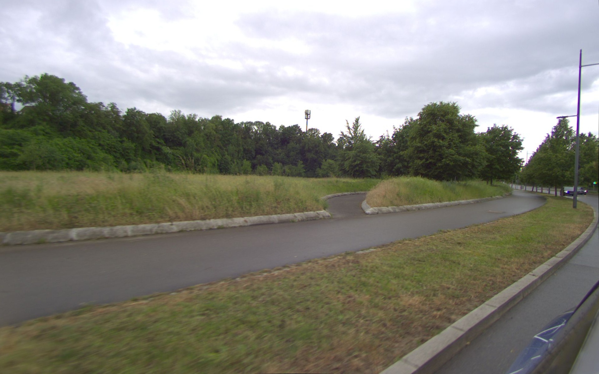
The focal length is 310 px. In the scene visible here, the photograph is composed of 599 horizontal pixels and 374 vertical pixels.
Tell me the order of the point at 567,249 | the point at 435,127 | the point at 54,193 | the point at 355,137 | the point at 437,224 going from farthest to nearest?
1. the point at 355,137
2. the point at 435,127
3. the point at 437,224
4. the point at 54,193
5. the point at 567,249

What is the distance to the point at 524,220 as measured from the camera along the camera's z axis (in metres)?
11.8

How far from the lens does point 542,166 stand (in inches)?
1313

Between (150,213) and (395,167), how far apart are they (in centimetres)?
3917

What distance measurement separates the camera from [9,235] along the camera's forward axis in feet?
19.6

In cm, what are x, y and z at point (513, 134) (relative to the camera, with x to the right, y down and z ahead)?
(2855, -616, 4065)

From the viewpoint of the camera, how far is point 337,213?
40.1 feet

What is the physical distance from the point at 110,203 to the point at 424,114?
27.0 m

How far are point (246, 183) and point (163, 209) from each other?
138 inches

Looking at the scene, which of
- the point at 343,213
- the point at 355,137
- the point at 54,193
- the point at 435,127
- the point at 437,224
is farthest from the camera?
the point at 355,137

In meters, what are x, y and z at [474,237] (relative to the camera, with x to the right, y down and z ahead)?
(4.59, 1.34, 7.94)

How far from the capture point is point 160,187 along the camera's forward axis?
874 centimetres

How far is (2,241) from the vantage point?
5.83 meters

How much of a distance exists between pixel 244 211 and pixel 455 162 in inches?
817

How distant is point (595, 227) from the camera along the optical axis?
10.5 m

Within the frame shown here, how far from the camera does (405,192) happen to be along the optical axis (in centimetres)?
1571

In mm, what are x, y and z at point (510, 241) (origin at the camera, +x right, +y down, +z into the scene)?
(5191, 1354, 7465)

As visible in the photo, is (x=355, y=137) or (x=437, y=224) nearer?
(x=437, y=224)

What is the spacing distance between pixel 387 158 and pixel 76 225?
42.3 metres

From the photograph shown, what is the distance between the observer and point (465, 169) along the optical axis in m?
24.9

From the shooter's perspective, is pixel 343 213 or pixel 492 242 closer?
pixel 492 242

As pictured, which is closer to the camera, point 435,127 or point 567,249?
point 567,249

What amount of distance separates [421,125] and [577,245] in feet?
69.7
